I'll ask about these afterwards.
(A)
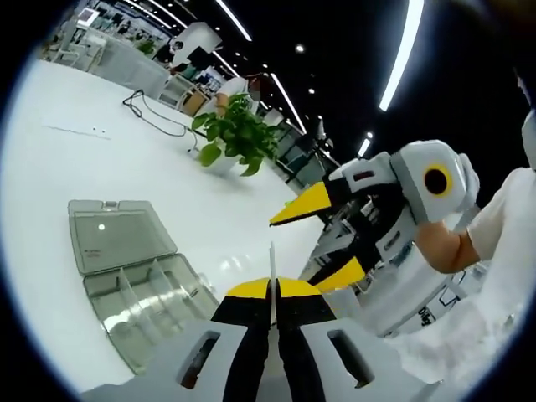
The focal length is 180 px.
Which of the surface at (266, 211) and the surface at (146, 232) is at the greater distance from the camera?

surface at (266, 211)

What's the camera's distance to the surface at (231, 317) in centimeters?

6.3

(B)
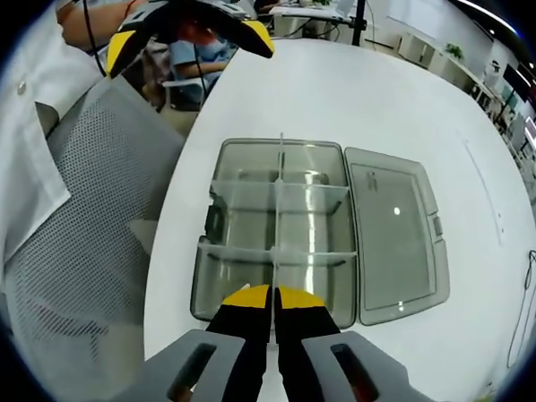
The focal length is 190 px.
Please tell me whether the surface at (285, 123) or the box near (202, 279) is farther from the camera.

surface at (285, 123)

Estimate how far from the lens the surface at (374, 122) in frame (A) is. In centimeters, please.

322.7

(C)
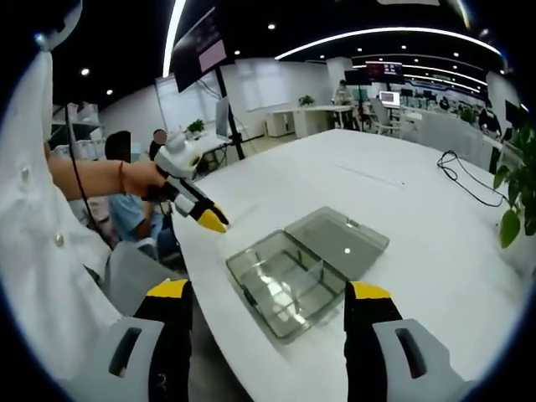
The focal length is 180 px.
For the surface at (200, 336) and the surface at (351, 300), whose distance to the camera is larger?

surface at (200, 336)

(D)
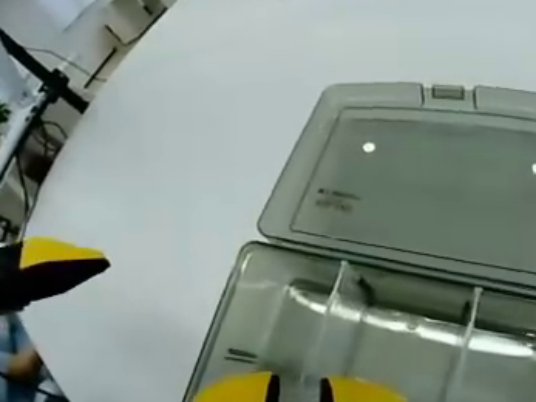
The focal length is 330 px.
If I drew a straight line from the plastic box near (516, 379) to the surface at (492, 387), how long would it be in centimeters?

1.3

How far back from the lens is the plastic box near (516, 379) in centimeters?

9.8

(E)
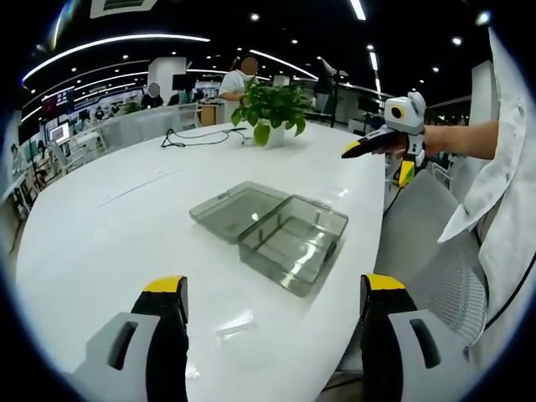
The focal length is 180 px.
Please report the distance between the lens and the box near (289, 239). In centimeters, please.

29.8

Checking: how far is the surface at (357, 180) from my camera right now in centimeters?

55.3

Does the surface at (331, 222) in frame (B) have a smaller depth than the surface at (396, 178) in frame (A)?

no

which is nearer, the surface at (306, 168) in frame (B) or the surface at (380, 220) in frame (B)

surface at (380, 220) in frame (B)

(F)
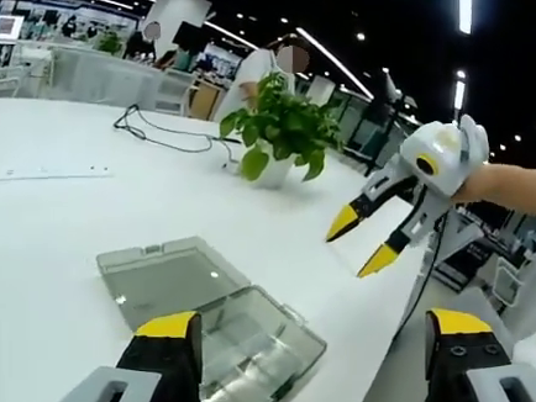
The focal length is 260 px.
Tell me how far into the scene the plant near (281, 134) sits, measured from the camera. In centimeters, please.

67.5

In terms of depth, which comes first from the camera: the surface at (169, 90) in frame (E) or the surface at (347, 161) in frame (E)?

surface at (347, 161) in frame (E)

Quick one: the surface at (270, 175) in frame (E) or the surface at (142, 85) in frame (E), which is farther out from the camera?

surface at (142, 85) in frame (E)

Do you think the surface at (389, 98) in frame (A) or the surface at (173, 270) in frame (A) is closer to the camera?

surface at (173, 270) in frame (A)

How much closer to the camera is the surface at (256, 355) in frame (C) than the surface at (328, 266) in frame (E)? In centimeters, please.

8.2

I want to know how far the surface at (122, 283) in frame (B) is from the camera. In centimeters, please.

14.7

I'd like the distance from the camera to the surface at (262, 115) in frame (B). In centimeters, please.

26.3

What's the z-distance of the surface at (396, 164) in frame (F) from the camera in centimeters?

27.2

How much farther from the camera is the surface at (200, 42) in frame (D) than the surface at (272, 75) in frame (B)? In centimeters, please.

13.6

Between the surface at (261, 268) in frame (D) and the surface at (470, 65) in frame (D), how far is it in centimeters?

21.1

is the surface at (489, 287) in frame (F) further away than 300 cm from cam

no

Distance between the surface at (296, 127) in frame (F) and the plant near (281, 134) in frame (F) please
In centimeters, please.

4.9

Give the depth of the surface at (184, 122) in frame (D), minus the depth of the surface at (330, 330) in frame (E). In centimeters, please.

18.1

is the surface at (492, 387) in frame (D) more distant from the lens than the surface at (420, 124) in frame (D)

no

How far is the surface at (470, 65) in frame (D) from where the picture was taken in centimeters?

19.8

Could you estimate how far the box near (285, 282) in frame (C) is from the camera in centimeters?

27.0

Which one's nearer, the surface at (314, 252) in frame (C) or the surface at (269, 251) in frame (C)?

surface at (314, 252) in frame (C)

